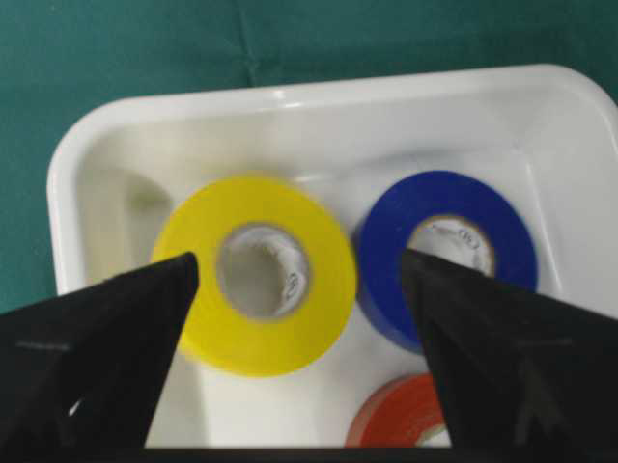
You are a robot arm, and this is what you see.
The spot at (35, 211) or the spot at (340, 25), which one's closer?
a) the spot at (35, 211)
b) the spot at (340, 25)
a
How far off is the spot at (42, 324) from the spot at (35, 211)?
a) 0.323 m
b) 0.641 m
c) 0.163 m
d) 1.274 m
c
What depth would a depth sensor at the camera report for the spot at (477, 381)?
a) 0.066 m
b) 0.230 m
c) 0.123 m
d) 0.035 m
c
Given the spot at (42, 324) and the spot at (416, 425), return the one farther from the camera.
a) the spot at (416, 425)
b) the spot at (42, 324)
a
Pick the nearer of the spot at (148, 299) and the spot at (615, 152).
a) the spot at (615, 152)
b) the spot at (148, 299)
b
